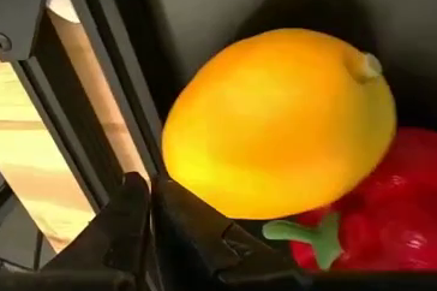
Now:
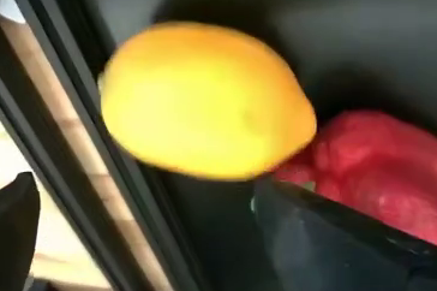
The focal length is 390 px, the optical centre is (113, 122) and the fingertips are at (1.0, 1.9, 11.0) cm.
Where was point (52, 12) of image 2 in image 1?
[110, 16]
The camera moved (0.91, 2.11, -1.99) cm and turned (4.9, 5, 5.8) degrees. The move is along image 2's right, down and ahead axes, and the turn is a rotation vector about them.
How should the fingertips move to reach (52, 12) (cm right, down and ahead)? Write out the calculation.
Match in image 1: (110, 16)
Lens distortion: small
Corrected for the turn = (110, 16) rotated by (-4.9, -5, -5.8) degrees = (67, 53)
Disparity in y = 53 - 12 = 41 px
Pixels from centre = 53 - 122 = -69 px
Depth = (focal length * move down - pixels from centre * move ahead) / disparity = (390 * 2.11 - (-69) * (-1.99)) / 41 = (822.9 - 137.31) / 41 = 685.59 / 41 = 16.7 cm
Right of the camera = (x - centre x) * depth / focal length = (52 - 113) * 16.7 / 390 = -2.6 cm
Down from the camera = (y - centre y) * depth / focal length = (12 - 122) * 16.7 / 390 = -4.7 cm
From the fingertips = (right, down, depth) - fingertips = (-2.6, -4.7, 16.7) - (1.0, 1.9, 11.0) = (-3.6, -6.6, 5.7) cm
Would the fingertips close on that exact spot? no
